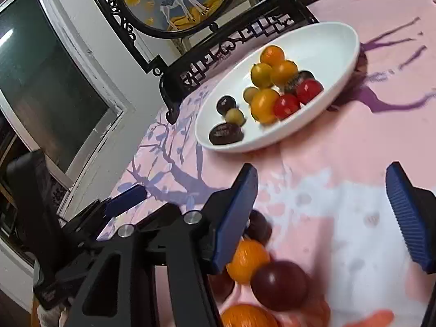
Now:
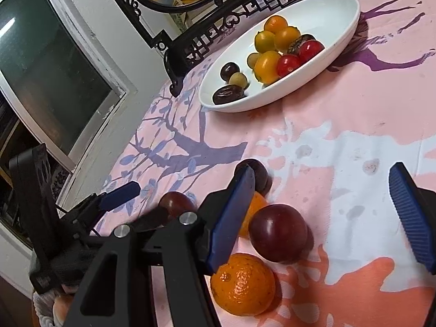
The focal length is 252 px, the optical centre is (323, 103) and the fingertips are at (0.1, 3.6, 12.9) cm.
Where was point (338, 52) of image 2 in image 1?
[337, 92]
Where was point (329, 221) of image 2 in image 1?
[330, 273]
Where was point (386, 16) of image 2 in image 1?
[386, 48]
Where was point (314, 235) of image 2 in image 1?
[316, 286]
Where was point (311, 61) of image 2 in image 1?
[310, 104]
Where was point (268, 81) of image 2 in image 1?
[265, 121]
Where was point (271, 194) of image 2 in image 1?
[271, 243]
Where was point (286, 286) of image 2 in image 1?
out of view
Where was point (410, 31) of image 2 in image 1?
[411, 68]
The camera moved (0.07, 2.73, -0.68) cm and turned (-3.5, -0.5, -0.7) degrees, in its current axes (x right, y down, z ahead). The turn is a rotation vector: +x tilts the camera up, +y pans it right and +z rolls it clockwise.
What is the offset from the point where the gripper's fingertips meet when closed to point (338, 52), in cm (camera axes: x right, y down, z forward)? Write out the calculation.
Match in image 1: (337, 92)
Lens distortion: small
Corrected for the turn = (337, 92) rotated by (3.5, 0.5, 0.7) degrees = (340, 77)
Shift in y = 77 - 52 = 25 px
Pixels from centre = 77 - 103 = -26 px
Depth = (focal length × move down - pixels from centre × move ahead) / shift = (252 × 2.73 - (-26) × (-0.68)) / 25 = (687.96 - 17.68) / 25 = 670.28 / 25 = 26.8 cm
Right of the camera = (x - centre x) × depth / focal length = (338 - 323) × 26.8 / 252 = 1.6 cm
Down from the camera = (y - centre y) × depth / focal length = (52 - 103) × 26.8 / 252 = -5.4 cm
From the fingertips = (right, down, depth) - fingertips = (1.6, -5.4, 26.8) - (0.1, 3.6, 12.9) = (1.5, -9.0, 13.9) cm
Between the fingers? no
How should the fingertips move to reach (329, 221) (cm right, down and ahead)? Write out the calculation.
Match in image 1: (330, 273)
Lens distortion: too large to triangulate
Depth ≈ 15.7 cm
Right of the camera ≈ 0.4 cm
Down from the camera ≈ 7.9 cm
From the fingertips = (right, down, depth) - fingertips = (0.4, 7.9, 15.7) - (0.1, 3.6, 12.9) = (0.3, 4.3, 2.8) cm
Between the fingers? no
